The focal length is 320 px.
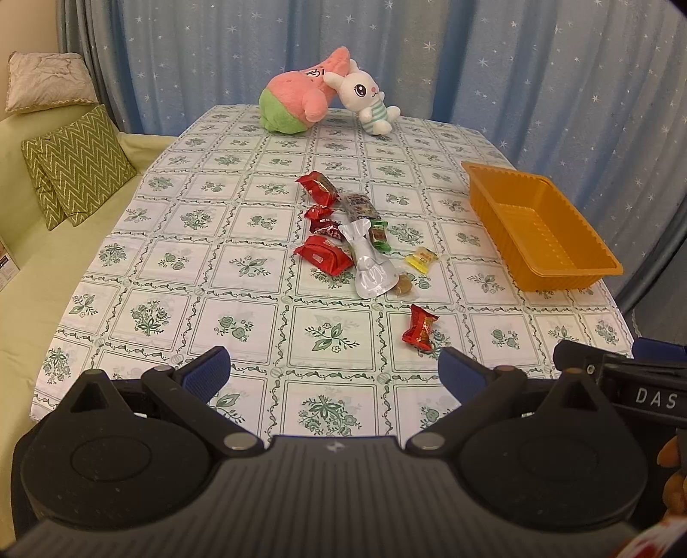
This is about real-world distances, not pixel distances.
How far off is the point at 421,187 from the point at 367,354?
339 mm

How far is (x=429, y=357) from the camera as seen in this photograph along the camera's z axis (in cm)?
30.6

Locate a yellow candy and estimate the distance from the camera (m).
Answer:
(422, 259), 0.392 m

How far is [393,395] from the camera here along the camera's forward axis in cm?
27.6

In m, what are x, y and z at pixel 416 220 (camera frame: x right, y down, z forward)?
(0.121, -0.076, 0.464)

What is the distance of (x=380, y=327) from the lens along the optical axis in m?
0.328

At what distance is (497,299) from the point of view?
1.203ft

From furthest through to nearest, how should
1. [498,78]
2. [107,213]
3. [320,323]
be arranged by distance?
[107,213] → [498,78] → [320,323]

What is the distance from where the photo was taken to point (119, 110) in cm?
102.9

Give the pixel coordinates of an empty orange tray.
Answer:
(571, 268)

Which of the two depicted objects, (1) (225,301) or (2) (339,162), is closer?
(1) (225,301)

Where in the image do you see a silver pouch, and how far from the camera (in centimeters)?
[369, 264], 36.7 centimeters

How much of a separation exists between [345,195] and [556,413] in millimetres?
427

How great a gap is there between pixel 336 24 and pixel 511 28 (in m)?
0.502

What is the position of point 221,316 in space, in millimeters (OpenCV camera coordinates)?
(-118, 47, 319)

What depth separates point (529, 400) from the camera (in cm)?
7.8

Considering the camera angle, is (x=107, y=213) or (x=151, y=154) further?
(x=151, y=154)

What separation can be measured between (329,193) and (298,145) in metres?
0.212

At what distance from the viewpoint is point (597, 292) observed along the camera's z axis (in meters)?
0.390

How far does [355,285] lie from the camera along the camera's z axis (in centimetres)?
36.8
